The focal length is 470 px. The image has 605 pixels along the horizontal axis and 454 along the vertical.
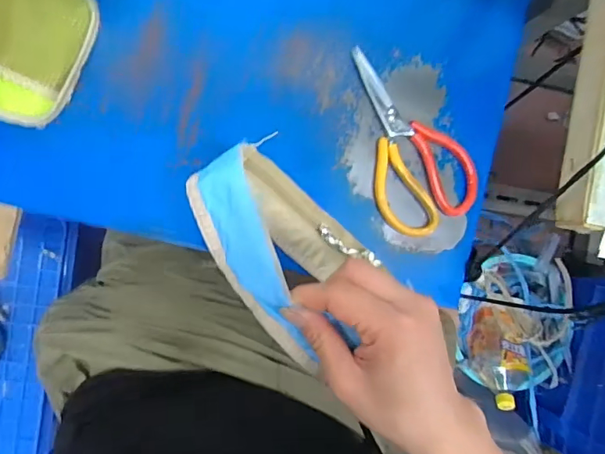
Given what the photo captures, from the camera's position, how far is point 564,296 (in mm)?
961

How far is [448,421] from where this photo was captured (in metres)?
0.294

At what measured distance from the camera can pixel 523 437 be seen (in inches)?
38.15

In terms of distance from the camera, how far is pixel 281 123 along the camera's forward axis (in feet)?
1.534

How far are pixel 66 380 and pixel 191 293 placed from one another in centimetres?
16.0

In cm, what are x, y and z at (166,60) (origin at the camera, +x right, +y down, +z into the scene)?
(-12.9, -15.7, 43.8)

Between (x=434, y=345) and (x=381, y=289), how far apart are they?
0.046 metres

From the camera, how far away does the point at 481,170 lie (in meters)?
0.508

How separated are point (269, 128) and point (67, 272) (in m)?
0.466

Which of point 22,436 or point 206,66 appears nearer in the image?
point 206,66

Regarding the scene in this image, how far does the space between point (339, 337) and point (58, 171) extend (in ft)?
1.038

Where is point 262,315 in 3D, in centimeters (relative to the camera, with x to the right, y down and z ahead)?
(-3.0, 6.4, 33.7)

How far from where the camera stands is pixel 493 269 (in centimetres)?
100.6

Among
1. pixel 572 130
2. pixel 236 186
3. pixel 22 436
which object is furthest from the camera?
pixel 22 436

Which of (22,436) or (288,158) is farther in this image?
(22,436)

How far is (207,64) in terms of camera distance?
1.439ft

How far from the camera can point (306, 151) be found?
0.475m

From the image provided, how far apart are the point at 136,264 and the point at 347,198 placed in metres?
0.232

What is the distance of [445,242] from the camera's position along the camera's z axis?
49.4 centimetres

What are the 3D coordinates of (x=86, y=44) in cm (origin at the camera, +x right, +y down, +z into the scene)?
(-19.6, -16.5, 41.8)

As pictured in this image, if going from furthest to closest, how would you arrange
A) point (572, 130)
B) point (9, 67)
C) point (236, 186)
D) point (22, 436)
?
point (22, 436), point (572, 130), point (9, 67), point (236, 186)

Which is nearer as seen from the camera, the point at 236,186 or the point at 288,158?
the point at 236,186

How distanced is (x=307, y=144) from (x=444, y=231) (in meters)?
0.167
